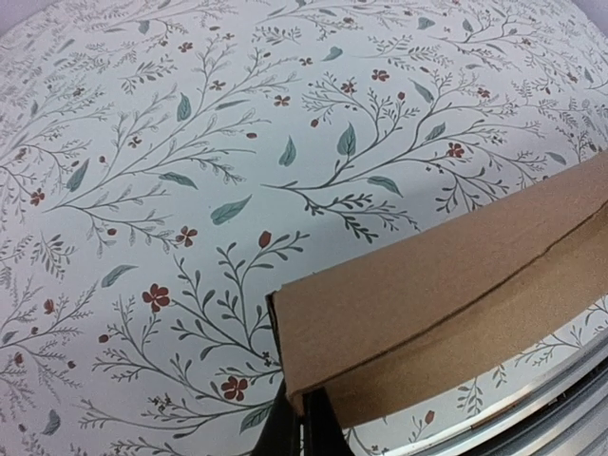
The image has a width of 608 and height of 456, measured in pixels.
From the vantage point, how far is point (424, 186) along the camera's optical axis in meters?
0.223

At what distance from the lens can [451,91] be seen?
0.260 meters

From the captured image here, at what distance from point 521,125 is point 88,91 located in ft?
1.422

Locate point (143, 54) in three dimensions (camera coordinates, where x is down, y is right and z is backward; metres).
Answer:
(-0.181, -0.169, -0.288)

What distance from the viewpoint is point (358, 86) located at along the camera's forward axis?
0.853 feet

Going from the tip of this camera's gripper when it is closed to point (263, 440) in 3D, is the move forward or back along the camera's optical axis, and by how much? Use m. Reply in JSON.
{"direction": "back", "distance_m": 0.031}

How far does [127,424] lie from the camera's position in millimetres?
163

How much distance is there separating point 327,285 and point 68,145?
28.4cm

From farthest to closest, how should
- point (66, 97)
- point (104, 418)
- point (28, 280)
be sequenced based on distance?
point (66, 97), point (28, 280), point (104, 418)

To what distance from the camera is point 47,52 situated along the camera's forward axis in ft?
1.031

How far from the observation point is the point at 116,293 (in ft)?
0.645

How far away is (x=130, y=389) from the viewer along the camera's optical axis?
6.78 inches

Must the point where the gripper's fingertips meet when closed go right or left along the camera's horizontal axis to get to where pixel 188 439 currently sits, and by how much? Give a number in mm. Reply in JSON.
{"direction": "left", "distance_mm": 70}

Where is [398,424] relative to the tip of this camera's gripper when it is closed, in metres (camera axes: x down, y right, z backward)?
(0.069, 0.059, -0.072)

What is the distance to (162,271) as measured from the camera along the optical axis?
0.664ft

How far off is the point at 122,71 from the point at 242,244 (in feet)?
0.787

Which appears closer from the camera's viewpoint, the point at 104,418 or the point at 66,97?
the point at 104,418

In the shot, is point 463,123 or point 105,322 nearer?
point 105,322

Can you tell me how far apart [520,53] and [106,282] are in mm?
479

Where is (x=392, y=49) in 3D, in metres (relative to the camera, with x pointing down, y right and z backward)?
(-0.171, 0.091, -0.281)

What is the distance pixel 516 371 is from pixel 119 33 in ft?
1.705

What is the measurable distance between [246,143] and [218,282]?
0.347ft

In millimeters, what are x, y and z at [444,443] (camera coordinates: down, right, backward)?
(140, 91, -160)

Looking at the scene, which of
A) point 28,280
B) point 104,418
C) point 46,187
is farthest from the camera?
point 46,187

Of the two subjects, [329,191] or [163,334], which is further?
[329,191]

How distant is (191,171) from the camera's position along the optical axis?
231 millimetres

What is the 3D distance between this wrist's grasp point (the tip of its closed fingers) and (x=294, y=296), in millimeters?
31
